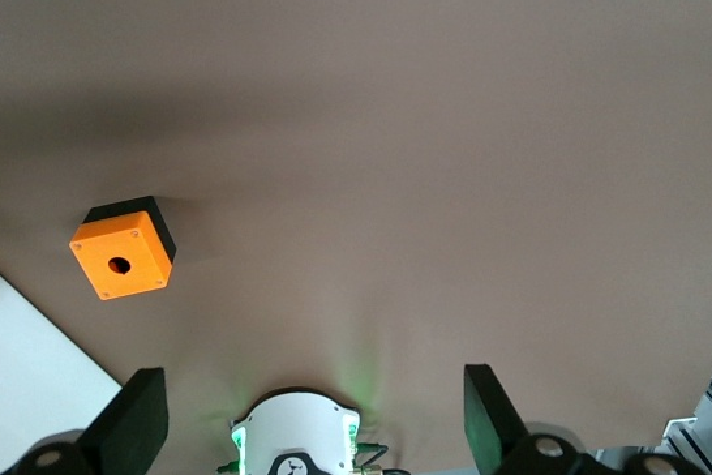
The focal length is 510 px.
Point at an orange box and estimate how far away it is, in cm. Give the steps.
Pixel: (124, 245)
Opposite edges: (77, 258), (170, 239)
Span in pixels = sqrt((170 - 77)**2 + (258 - 239)**2) = 95 px
True span ~ 9.2 cm
Depth = focal length * true span / span in pixels = 510 * 9.2 / 95 = 49.4 cm
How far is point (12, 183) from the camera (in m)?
0.519
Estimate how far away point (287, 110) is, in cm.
51.0
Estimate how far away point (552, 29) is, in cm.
49.7
